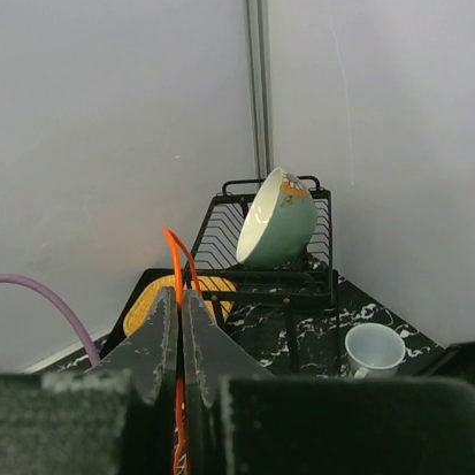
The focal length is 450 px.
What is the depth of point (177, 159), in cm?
88.1
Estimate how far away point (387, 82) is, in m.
0.63
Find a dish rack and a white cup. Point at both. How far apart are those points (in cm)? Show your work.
Dish rack: pixel (270, 301), depth ≈ 58.1 cm
White cup: pixel (376, 347), depth ≈ 69.9 cm
Gap in the image plane ≈ 20.8 cm
Depth gap = 69.9 - 58.1 = 11.8 cm
Straight-line distance = sqrt(gap in the image plane^2 + depth gap^2) = sqrt(20.8^2 + 11.8^2) = 23.9 cm
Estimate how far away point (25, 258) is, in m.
0.82
